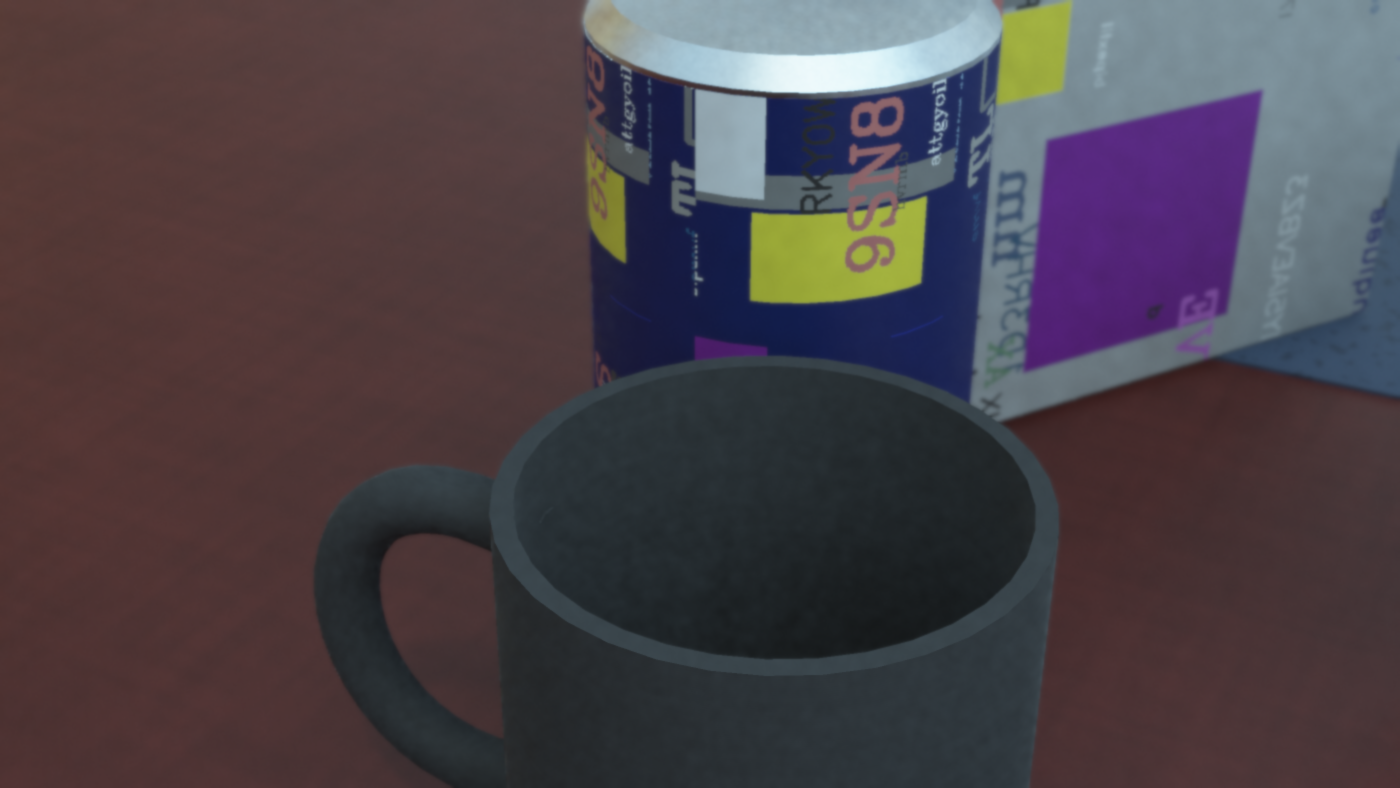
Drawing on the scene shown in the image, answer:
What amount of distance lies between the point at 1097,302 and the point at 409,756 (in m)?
0.194

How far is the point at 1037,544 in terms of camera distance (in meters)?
0.244

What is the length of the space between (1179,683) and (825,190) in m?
0.124

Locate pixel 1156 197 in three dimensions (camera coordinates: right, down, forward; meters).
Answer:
(0.098, -0.042, 0.415)

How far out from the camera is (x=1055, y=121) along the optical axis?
39.1cm

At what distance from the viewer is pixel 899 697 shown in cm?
22.7

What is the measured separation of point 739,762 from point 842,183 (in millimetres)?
96

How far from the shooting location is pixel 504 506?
0.251 m

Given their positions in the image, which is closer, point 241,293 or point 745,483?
point 745,483

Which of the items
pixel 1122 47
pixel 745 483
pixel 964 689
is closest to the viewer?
pixel 964 689

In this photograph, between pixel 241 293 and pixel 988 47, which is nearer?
pixel 988 47

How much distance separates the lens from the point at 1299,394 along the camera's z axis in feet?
1.434

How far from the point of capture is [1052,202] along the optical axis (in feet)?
1.316

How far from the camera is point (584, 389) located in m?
0.438

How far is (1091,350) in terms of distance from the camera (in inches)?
16.83

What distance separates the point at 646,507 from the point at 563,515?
0.057 ft

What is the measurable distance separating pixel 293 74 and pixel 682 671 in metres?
0.419

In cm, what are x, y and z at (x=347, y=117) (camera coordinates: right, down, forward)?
(-10.4, -8.2, 57.3)

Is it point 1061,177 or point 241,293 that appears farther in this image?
point 241,293

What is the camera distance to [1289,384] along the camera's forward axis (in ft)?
1.447

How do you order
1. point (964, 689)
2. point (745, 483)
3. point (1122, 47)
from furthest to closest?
point (1122, 47) > point (745, 483) > point (964, 689)

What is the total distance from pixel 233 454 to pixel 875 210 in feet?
0.594

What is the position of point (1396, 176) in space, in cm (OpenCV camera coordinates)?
(19.2, -6.0, 53.6)
